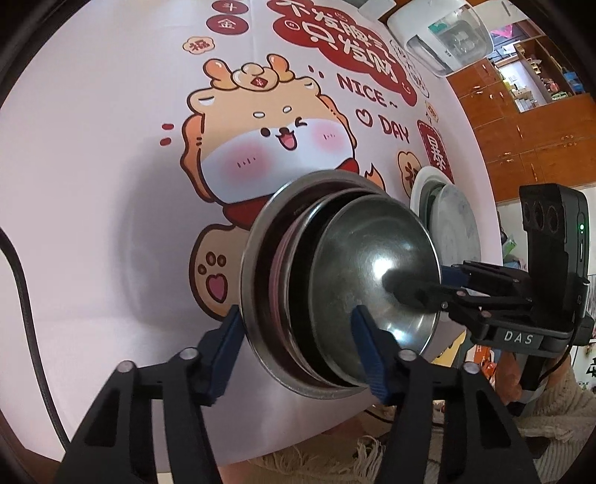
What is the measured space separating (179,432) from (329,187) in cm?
14.1

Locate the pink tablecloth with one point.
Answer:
(92, 167)

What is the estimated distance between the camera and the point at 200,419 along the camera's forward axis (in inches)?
1.92

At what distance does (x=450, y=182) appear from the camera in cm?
30.7

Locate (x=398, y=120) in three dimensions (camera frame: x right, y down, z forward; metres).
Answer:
(0.157, -0.203, 0.285)

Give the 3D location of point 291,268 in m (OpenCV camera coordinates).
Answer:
(-0.002, 0.007, 0.104)

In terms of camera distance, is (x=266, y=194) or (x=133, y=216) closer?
(x=133, y=216)

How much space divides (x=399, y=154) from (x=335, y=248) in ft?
0.749

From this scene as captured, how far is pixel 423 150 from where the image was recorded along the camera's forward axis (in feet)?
1.015

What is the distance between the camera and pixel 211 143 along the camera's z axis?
0.155 m

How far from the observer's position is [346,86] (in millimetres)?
239

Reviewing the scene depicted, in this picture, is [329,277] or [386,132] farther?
[386,132]

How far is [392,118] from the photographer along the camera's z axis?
0.277 m

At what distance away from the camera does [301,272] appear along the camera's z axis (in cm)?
10.5

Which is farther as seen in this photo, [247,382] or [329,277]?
[247,382]

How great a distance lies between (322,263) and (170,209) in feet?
0.355

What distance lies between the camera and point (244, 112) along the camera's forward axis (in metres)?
0.169

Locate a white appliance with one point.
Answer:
(439, 33)

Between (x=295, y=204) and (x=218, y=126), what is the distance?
0.104 m
